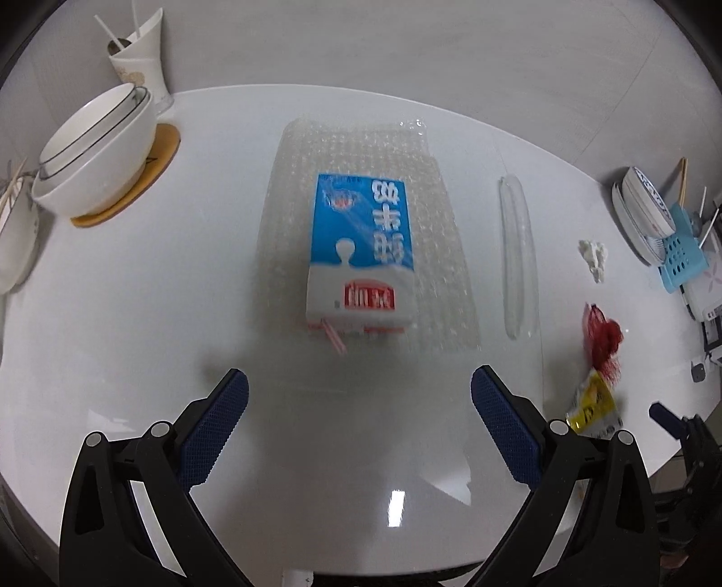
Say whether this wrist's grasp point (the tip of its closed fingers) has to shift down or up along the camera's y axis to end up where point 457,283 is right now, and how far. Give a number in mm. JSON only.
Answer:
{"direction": "up", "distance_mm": 46}

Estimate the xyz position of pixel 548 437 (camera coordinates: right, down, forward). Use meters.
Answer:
(0.056, 0.041, 0.059)

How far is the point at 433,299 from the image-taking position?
21.0 cm

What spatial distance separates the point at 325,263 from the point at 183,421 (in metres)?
0.113

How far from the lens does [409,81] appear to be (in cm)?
30.4

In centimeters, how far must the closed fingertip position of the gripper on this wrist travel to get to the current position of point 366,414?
6.0

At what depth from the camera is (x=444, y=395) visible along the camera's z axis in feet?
0.600

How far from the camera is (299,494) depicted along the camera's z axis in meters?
0.146

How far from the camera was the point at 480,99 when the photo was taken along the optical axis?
306 millimetres

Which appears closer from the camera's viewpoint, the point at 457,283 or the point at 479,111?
the point at 457,283

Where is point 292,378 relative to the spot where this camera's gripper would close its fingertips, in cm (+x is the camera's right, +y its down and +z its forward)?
(-4.3, 1.9, 4.5)

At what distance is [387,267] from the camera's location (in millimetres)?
164

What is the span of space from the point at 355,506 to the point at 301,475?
42 millimetres

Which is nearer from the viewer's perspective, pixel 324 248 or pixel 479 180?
pixel 324 248

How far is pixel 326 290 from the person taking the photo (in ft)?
0.503

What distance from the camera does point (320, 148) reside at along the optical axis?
26.3 cm

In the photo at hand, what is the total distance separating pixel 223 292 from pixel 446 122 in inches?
13.98

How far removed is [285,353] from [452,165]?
0.869 feet

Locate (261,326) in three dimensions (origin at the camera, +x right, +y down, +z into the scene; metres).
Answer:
(-0.067, 0.021, 0.186)

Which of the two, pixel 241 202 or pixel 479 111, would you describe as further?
pixel 479 111

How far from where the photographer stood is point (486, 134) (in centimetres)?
32.9

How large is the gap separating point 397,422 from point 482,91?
430 mm

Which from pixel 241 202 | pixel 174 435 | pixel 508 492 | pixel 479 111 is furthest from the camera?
pixel 479 111

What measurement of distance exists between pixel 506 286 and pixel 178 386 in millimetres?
280

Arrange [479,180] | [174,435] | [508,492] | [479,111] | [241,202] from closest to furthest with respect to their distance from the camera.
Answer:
1. [174,435]
2. [508,492]
3. [241,202]
4. [479,180]
5. [479,111]

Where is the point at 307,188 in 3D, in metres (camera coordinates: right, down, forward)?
(-0.046, -0.099, 0.239)

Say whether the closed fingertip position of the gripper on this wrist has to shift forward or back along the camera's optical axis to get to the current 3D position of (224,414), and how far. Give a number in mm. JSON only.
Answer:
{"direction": "back", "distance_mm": 45}
